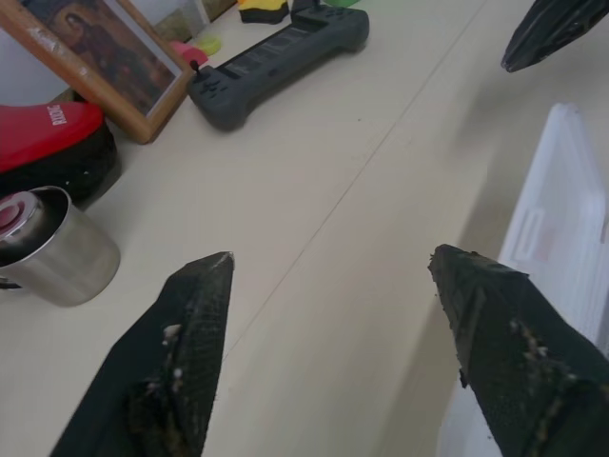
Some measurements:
- How far is the point at <515, 309> from the point at <457, 49>? (Unit: cm)
- 41.0 cm
- How far would I have to move to get from the point at <141, 330> to the point at <350, 289> in a straight line? (Unit: cm)
- 21.1 cm
- Using depth, how far is the point at <311, 236> from the point at <76, 125>? (Unit: cm)
- 25.8 cm
- What's the range from the camera to the point at <141, 330>? (Unit: cm)
- 6.5 cm
- is the point at <599, 200> further away than 10 cm from cam
- yes
